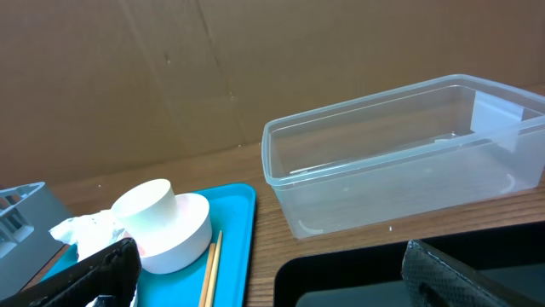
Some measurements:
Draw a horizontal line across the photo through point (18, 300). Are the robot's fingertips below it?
No.

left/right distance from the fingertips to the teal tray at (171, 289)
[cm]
It's 11.8 centimeters to the left.

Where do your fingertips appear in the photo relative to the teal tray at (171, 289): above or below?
The fingertips appear above the teal tray at (171, 289) in the photo.

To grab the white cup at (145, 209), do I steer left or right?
For the white cup at (145, 209), it's left.

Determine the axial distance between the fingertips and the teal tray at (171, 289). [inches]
That'd be 6.2 inches.

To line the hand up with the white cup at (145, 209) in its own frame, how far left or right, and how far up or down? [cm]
It's 14.9 centimeters to the left and 12.5 centimeters down.

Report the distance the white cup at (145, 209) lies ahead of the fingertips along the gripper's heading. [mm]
Approx. 195 millimeters.

